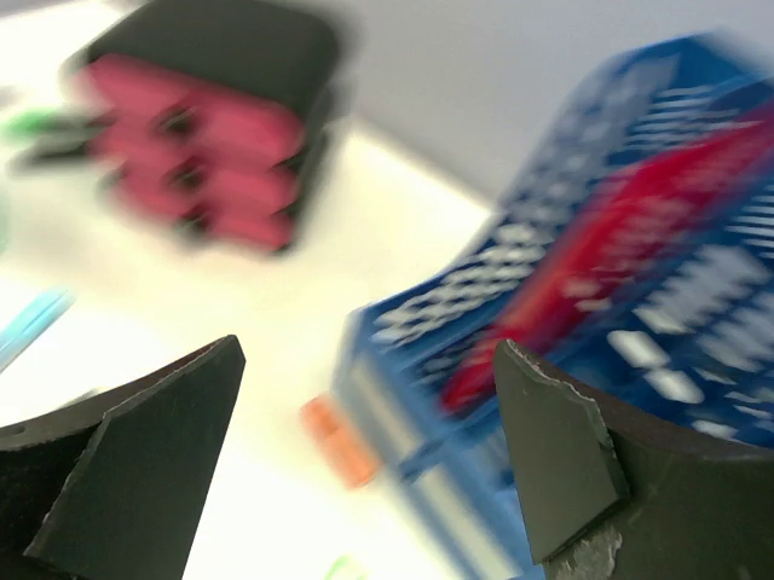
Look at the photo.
Query: Robot, how far are your fingertips from the thin red plastic file? Use cm. Tell me briefly.
Result: Estimated at 15.4cm.
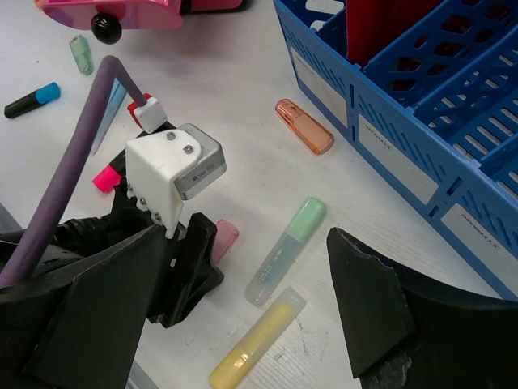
Query: Robot, how far are your fingertips from the pink translucent marker? Use cm. Tell me briefly.
Result: Estimated at 19.7cm.
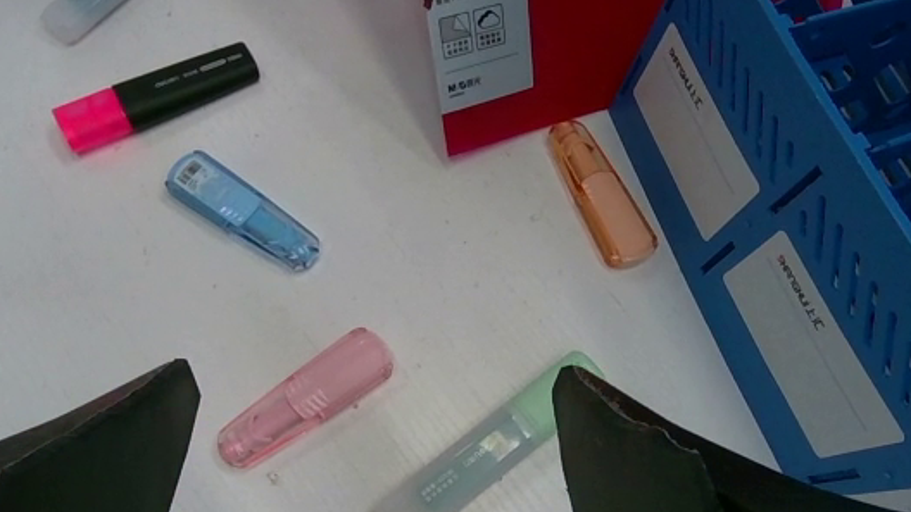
Query: Robot, how far are your fingertips from the green highlighter? Use cm. Tell me briefly.
Result: Estimated at 15.5cm.
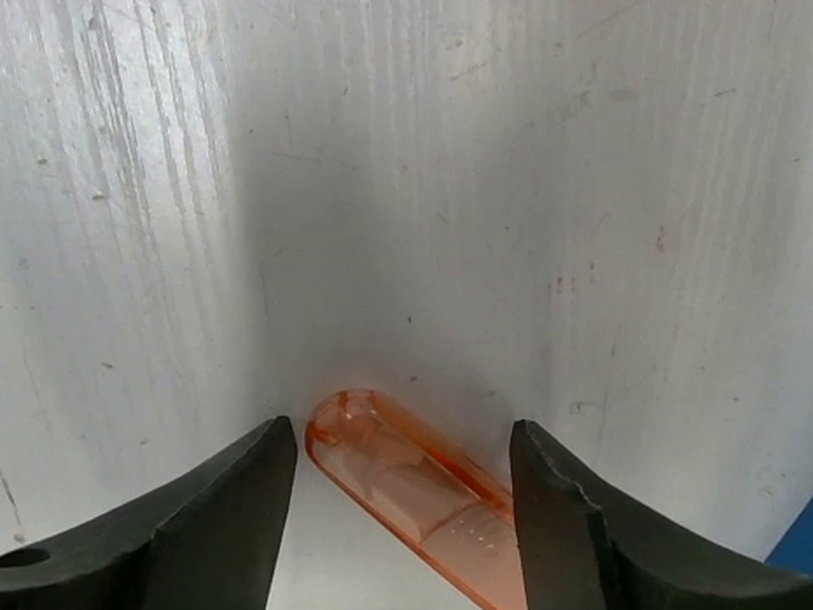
Query: Robot, how far are your fingertips from the translucent orange highlighter? Use cm. Tell me briefly.
Result: Estimated at 1.0cm.
